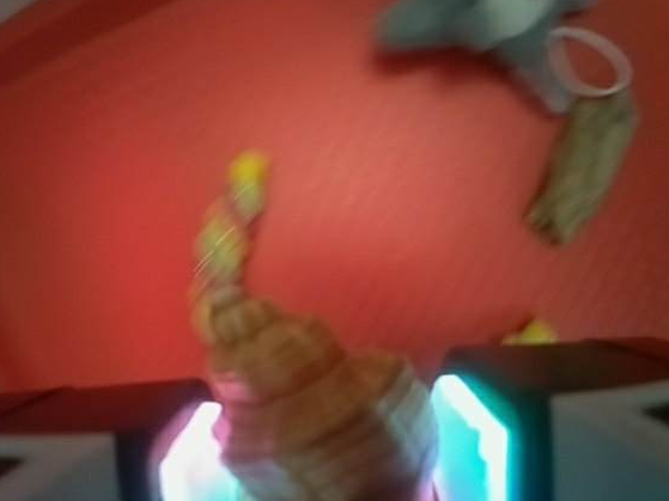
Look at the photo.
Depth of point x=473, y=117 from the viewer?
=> approximately 16.1 centimetres
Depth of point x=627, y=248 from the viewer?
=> approximately 16.5 centimetres
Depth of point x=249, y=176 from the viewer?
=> approximately 15.9 centimetres
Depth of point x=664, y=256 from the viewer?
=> approximately 16.4 centimetres
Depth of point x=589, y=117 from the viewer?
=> approximately 14.9 centimetres
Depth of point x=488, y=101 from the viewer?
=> approximately 16.0 centimetres
